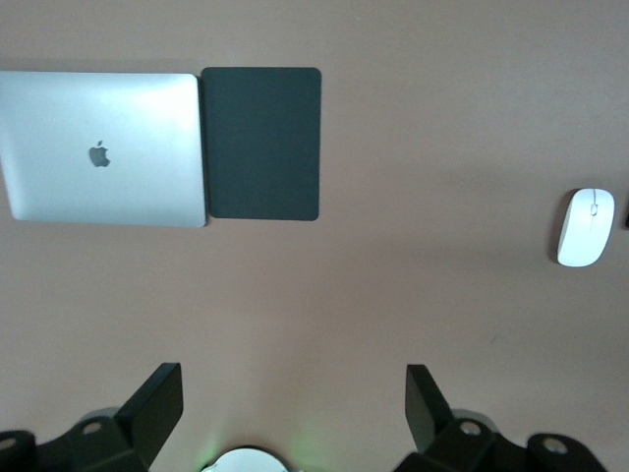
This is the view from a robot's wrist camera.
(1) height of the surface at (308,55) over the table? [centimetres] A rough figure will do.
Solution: 0
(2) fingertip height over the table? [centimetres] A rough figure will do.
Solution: 41
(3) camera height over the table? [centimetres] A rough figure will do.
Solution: 55
